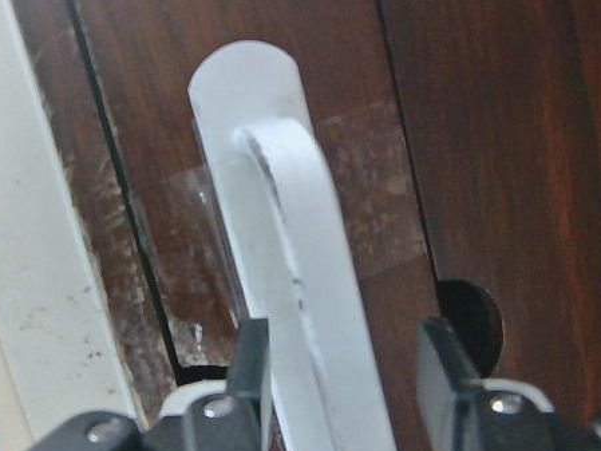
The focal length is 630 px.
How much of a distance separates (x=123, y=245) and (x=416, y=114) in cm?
8.9

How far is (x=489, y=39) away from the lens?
18.2 centimetres

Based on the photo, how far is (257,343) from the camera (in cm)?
13.8

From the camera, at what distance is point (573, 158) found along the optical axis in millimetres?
197

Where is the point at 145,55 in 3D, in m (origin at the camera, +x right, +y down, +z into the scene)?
(-0.039, -0.043, 0.157)

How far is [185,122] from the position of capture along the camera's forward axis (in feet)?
0.532

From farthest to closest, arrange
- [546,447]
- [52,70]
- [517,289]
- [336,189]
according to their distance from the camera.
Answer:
[517,289]
[336,189]
[52,70]
[546,447]

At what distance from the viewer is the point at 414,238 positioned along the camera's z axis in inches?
7.33

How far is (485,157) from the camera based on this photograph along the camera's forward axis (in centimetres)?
18.8

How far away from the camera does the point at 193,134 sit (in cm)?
16.3

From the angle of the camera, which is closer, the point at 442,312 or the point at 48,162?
the point at 48,162

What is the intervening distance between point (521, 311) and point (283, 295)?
0.272 feet

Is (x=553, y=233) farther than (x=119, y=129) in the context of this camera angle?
Yes

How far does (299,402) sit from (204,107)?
82 mm

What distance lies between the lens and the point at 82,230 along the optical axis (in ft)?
0.530

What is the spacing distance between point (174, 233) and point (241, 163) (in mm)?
26

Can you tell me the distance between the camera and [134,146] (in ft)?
0.524

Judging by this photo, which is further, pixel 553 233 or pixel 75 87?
pixel 553 233

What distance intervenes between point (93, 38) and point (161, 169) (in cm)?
3.7

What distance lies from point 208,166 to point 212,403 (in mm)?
72

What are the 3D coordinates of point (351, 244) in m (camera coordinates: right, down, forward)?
(0.015, 0.005, 0.181)

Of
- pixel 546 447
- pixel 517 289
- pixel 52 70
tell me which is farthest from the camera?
pixel 517 289

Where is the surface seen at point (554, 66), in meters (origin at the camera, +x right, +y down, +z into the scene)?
(0.078, -0.049, 0.189)
